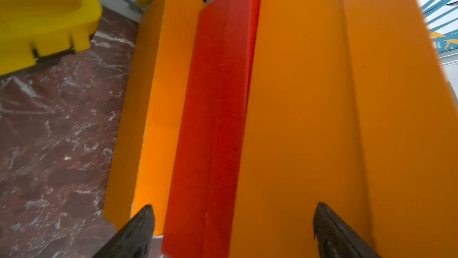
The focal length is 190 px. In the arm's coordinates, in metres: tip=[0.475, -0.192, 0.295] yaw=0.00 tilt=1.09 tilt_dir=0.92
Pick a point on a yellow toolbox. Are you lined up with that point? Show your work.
Yellow toolbox: at (33, 9)
Spot straight below the gripper: (86, 185)
Gap right in the image ≈ -0.091 m
Gap up in the image ≈ 0.121 m
Image right, in the arm's axes = (cos(yaw), sin(yaw)) = (cos(0.00), sin(0.00)) = (1.000, 0.000)
Image up, in the arm's axes = (-sin(yaw), cos(yaw)) = (0.000, 1.000)
Move = gap right × image right + gap up × image up = -0.091 × (1.000, 0.000) + 0.121 × (0.000, 1.000) = (-0.091, 0.121) m
Goal = tip + move = (0.475, -0.192) + (-0.091, 0.121) = (0.384, -0.071) m
Distance to move = √((-0.091)² + 0.121²) = 0.151 m
Lined up (within 0.02 m)? 0.151 ≥ 0.02, so no
